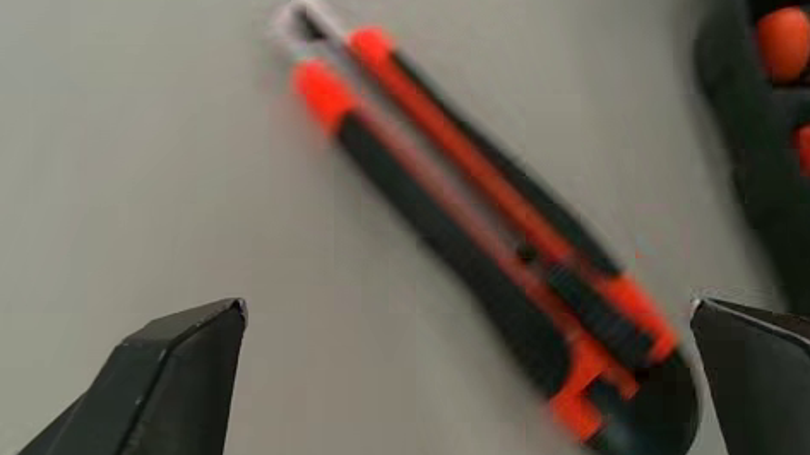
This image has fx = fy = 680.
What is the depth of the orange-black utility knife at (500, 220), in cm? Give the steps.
Real size ~ 3.2 cm
Endpoints: (446, 264), (542, 187)
Size in the image = sqrt((542 - 446)**2 + (264 - 187)**2) = 123 px
Distance = focal length * real size / size in the image = 680 * 3.2 / 123 = 17.7 cm
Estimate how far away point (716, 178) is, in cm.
19.8
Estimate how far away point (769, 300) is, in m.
0.189
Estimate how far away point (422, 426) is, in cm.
16.1
